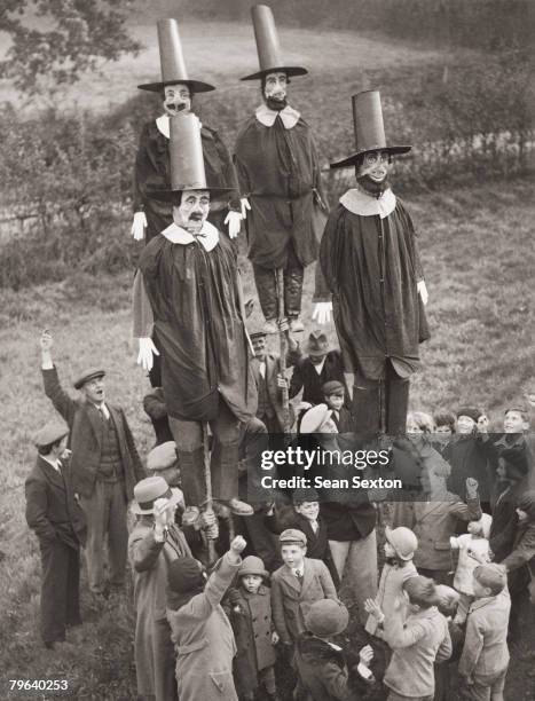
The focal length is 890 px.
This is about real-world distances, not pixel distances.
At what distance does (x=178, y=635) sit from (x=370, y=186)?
278 centimetres

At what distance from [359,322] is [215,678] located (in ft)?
7.38

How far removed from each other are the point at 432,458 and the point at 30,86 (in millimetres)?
5102

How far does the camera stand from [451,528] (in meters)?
5.18

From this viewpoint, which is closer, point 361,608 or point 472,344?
point 361,608

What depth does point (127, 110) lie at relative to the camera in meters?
8.48

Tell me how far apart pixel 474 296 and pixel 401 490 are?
3305mm

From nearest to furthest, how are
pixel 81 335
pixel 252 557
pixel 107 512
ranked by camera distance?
1. pixel 252 557
2. pixel 107 512
3. pixel 81 335

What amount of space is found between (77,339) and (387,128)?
409cm

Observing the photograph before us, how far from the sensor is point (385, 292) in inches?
212

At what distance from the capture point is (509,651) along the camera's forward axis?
5.01 metres

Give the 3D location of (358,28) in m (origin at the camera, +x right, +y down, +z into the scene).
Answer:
(0.82, -2.91, 8.03)

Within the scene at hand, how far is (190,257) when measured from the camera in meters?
4.88

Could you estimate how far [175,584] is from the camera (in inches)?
169

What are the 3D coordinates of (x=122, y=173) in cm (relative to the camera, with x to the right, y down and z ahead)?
(-140, -170, 854)

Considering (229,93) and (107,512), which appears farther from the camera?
(229,93)

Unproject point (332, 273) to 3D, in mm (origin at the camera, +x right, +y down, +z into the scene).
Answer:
(402, -476, 5473)

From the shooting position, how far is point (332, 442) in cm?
537

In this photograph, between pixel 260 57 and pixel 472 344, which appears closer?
pixel 260 57

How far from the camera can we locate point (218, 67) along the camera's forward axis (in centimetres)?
782

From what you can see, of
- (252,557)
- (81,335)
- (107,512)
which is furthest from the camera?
(81,335)

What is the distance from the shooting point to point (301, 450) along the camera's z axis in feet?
17.6

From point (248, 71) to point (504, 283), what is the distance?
118 inches
